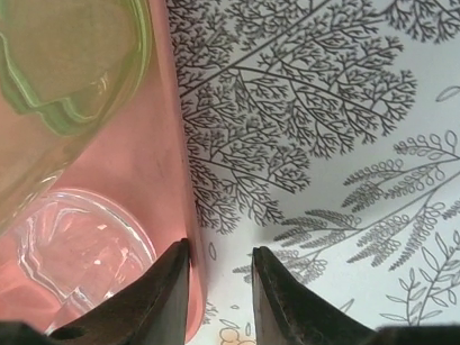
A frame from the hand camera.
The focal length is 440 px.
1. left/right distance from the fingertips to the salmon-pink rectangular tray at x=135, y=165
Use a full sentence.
Laterally, the salmon-pink rectangular tray at x=135, y=165 lies away from the gripper tips by 30 mm left.
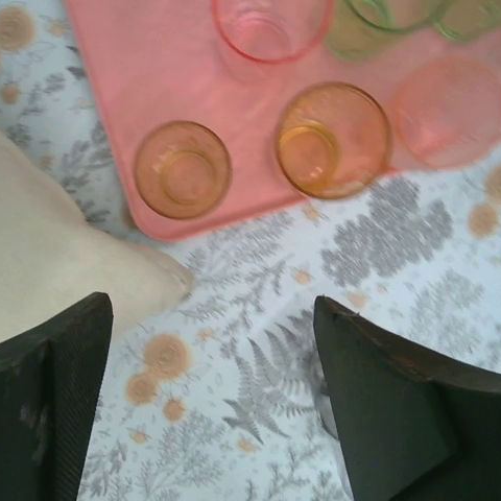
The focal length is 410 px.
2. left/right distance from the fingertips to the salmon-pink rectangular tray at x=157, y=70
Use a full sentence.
Laterally, the salmon-pink rectangular tray at x=157, y=70 lies away from the gripper tips by 52 mm left.
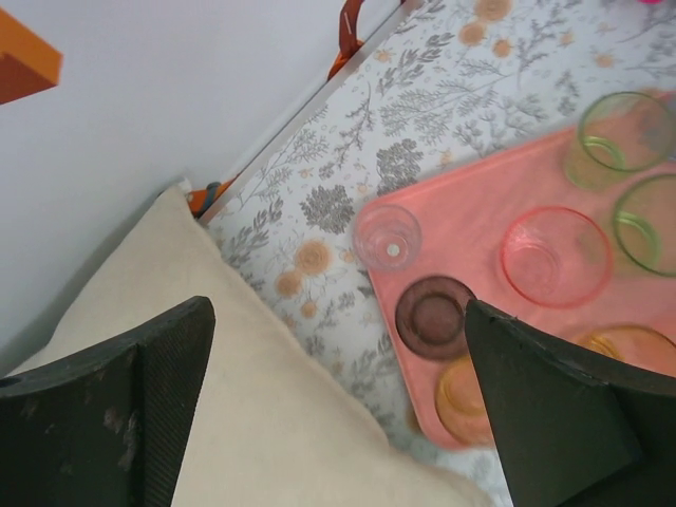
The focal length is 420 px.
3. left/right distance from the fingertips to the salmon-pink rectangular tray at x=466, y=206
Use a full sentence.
Laterally, the salmon-pink rectangular tray at x=466, y=206 lies away from the gripper tips by 137 mm right.
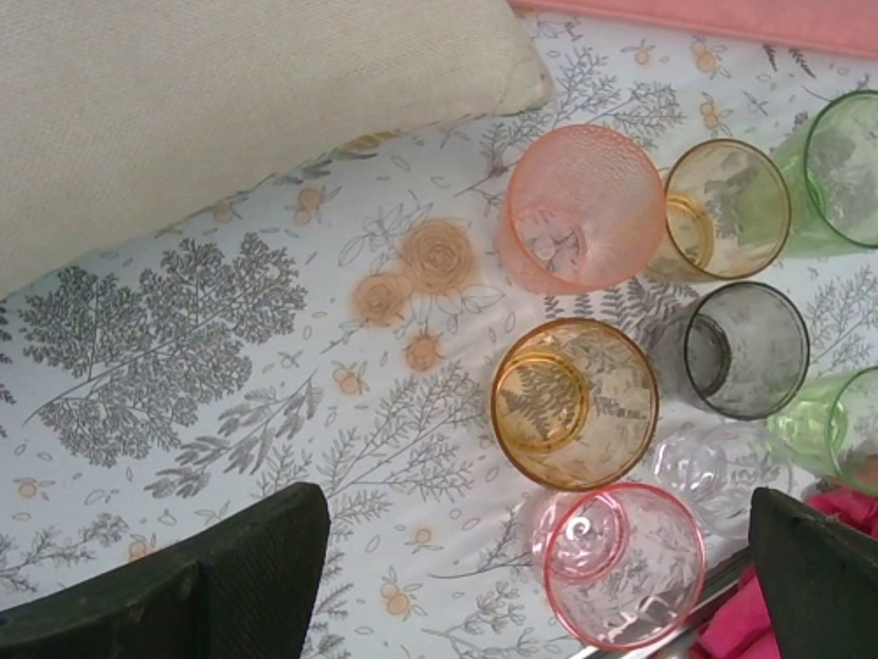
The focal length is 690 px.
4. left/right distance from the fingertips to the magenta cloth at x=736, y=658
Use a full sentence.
Laterally, the magenta cloth at x=736, y=658 lies away from the gripper tips by 122 mm right.
